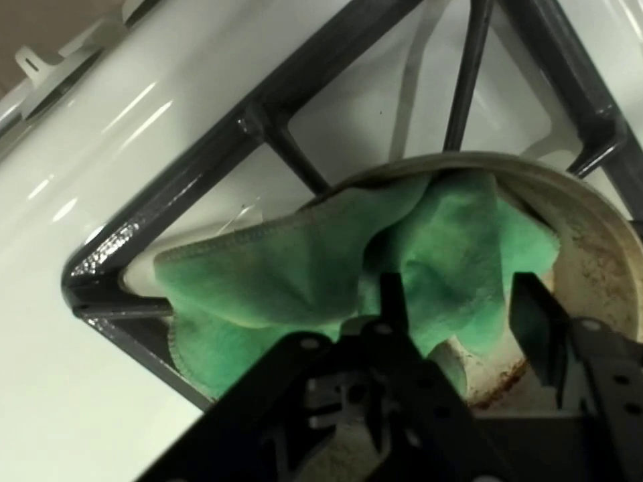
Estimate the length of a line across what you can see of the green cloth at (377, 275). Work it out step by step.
Physical size ≈ 15.4 cm
Edges: (174, 308), (557, 247)
Size in pixels = sqrt((557 - 174)^2 + (308 - 247)^2) = 388 px
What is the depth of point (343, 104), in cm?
24.8
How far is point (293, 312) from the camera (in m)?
0.152
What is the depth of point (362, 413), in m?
0.122
